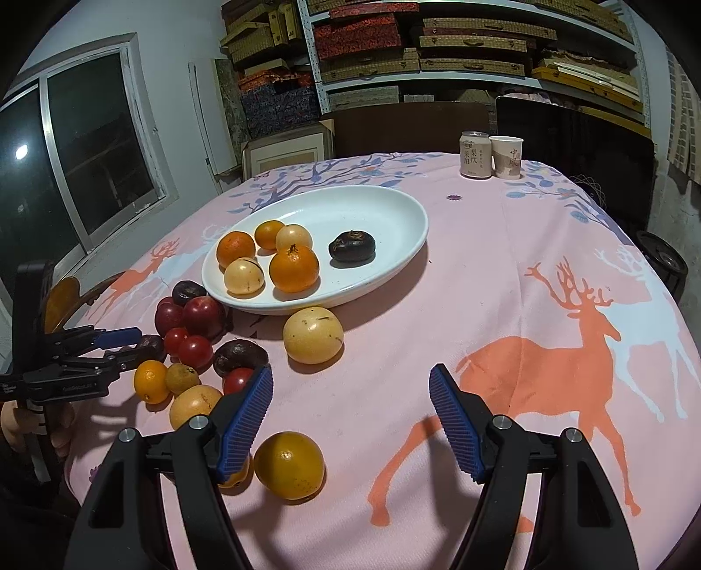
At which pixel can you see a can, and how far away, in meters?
[475,154], 0.416 meters

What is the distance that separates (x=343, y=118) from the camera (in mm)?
1222

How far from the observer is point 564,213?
0.28 m

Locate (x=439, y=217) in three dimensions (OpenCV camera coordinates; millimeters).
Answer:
(115, -108, 335)

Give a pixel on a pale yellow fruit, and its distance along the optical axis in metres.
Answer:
[312, 335], 0.175 metres

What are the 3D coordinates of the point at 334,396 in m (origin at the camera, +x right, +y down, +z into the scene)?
(-0.012, 0.063, 0.167)

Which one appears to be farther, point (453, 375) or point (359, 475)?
point (453, 375)

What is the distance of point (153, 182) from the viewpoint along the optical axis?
1.10m

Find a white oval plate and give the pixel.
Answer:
(408,233)

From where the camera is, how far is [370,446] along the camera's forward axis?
13.5 cm

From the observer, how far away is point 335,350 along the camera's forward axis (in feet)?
0.60

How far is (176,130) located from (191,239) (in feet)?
4.15

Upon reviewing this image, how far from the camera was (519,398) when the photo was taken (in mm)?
138

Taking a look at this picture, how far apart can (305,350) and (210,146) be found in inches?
67.23

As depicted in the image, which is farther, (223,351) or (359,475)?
(223,351)

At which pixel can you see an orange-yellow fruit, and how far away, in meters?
(289,464), 0.107 meters

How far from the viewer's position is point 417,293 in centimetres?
23.0

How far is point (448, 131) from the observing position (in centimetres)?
109.0

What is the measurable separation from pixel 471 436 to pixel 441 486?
7.0cm

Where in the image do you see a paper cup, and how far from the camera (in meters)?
(506, 157), 0.404 meters

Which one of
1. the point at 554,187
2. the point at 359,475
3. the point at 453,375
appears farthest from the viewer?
the point at 554,187

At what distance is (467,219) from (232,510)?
0.38 metres
